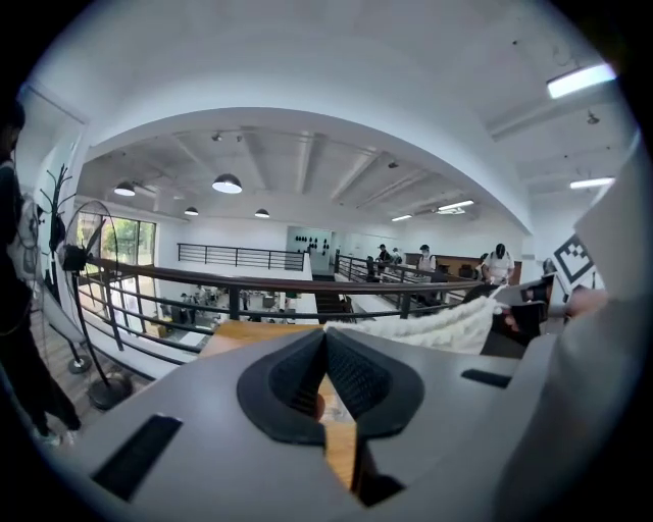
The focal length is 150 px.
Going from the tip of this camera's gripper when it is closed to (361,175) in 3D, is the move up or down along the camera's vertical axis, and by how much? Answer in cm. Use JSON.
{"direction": "up", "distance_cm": 251.4}

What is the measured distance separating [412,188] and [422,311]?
4519 millimetres

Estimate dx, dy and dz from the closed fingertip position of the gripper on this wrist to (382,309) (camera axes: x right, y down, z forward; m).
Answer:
(1.303, 1.154, 3.148)

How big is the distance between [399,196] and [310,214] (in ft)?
12.125

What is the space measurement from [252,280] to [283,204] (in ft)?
20.013

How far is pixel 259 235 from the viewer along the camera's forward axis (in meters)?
6.392

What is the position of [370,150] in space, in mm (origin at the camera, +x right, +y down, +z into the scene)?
(1041, -2356, 2959)

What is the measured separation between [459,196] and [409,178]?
2105 mm

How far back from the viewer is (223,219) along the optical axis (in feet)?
19.466

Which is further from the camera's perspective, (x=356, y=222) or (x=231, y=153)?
(x=356, y=222)

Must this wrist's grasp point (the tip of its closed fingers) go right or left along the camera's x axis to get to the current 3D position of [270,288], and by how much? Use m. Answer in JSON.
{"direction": "left", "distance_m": 0.328}

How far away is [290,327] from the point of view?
30.61 inches

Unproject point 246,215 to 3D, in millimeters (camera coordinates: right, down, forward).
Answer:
(-3288, -1723, 6039)

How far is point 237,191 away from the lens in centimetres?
242.2

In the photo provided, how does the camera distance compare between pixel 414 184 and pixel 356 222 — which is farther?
pixel 356 222

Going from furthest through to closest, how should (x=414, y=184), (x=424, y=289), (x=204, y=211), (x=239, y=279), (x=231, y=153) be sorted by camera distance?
(x=204, y=211)
(x=414, y=184)
(x=231, y=153)
(x=424, y=289)
(x=239, y=279)

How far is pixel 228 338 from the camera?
0.581m

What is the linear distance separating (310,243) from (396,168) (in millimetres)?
4620

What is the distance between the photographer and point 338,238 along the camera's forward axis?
23.978ft

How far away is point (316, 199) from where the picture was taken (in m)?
6.629

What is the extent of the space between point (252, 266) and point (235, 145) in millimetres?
4769

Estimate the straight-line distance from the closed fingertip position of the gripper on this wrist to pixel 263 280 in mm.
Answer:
880

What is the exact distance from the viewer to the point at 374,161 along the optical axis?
350.2cm

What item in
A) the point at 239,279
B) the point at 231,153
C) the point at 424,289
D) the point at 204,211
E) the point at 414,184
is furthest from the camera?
the point at 204,211

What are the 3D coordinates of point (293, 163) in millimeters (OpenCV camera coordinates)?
(-894, -2708, 4070)

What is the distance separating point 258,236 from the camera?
20.944ft

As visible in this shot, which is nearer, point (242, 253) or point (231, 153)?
point (231, 153)
